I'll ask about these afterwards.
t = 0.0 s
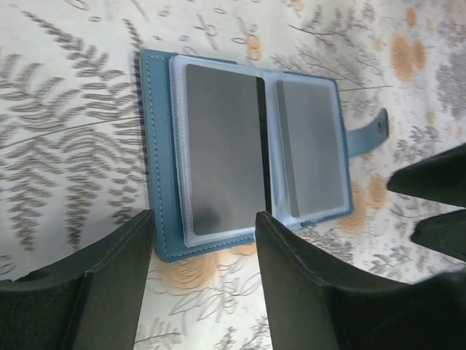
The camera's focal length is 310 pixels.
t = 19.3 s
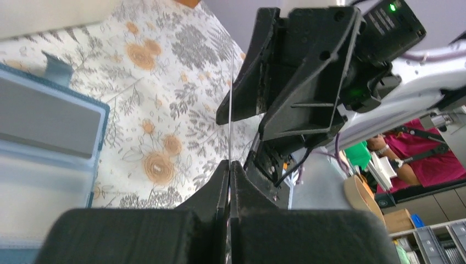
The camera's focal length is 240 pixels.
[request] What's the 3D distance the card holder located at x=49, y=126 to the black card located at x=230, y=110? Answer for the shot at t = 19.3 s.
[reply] The distance separating the card holder located at x=49, y=126 and the black card located at x=230, y=110 is roughly 156 mm.
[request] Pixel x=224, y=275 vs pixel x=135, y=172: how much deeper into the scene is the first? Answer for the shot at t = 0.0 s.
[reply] The depth gap between pixel x=135, y=172 and the farther pixel x=224, y=275 is 28 mm.
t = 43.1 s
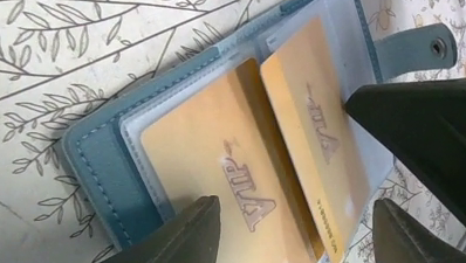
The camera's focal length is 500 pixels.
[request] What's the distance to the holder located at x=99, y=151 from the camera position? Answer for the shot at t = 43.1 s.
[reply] The depth of the holder located at x=99, y=151 is 133 mm.
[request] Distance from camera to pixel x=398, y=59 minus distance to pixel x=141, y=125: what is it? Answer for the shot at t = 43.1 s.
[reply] Along the optical axis, pixel x=398, y=59 is offset behind pixel x=141, y=125 by 100 mm.
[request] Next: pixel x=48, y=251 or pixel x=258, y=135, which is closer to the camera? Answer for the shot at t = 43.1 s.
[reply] Of the two, pixel x=48, y=251 and pixel x=258, y=135, the one nearest the camera is pixel x=48, y=251.
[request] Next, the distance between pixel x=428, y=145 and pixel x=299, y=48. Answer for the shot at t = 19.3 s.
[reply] Pixel x=299, y=48 lies at a distance from pixel x=428, y=145 of about 1519 mm.
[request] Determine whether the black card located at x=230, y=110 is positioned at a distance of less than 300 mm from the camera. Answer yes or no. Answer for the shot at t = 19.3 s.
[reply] yes
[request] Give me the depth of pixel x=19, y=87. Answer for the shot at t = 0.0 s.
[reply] The camera sees pixel x=19, y=87 at a depth of 119 mm.
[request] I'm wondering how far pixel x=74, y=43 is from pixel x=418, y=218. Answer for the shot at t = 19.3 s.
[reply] The 3D distance between pixel x=418, y=218 and pixel x=74, y=43 comes to 4334 mm.
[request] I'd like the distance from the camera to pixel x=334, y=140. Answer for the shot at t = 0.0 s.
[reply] From the lens, pixel x=334, y=140 is about 227 mm away.
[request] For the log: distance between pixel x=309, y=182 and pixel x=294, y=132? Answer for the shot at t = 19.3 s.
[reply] From pixel x=309, y=182 to pixel x=294, y=132 it is 441 mm.
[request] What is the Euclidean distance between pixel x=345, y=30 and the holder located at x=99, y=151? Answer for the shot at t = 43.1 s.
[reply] Going straight from pixel x=345, y=30 to the holder located at x=99, y=151 covers 126 mm.
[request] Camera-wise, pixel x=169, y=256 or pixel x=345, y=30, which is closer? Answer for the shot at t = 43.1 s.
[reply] Comparing pixel x=169, y=256 with pixel x=345, y=30, the nearer to the camera is pixel x=169, y=256.
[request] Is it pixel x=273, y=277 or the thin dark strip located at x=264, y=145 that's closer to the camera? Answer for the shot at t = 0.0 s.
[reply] Of pixel x=273, y=277 and the thin dark strip located at x=264, y=145, the shallower in depth is pixel x=273, y=277.
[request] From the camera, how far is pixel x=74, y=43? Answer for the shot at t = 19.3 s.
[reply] The depth at pixel x=74, y=43 is 269 mm.
